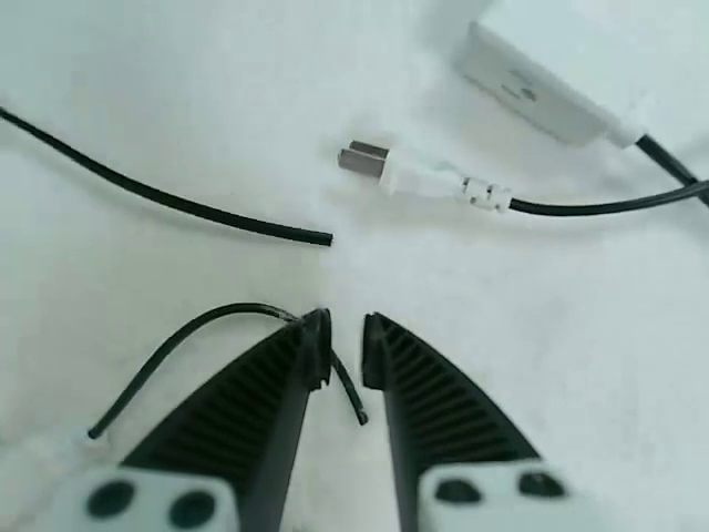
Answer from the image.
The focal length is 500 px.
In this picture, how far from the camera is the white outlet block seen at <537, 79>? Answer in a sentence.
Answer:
In this image, the depth of the white outlet block seen at <537, 79> is roughly 135 millimetres.
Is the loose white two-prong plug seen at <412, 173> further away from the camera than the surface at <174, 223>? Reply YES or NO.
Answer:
NO
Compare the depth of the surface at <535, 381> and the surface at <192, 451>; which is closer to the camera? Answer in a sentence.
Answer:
In the depth comparison of the surface at <535, 381> and the surface at <192, 451>, the closer one is the surface at <192, 451>.
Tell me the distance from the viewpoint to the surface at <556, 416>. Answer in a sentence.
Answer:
Seen from the camera, the surface at <556, 416> lies at a depth of 161 millimetres.
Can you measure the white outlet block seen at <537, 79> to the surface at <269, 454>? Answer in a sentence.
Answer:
The estimated distance from the surface at <269, 454> to the white outlet block seen at <537, 79> is 114 millimetres.
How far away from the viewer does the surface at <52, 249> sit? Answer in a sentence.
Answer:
By my estimate, the surface at <52, 249> is 186 millimetres from the camera.
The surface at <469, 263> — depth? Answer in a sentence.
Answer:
From the lens, the surface at <469, 263> is about 164 millimetres away.
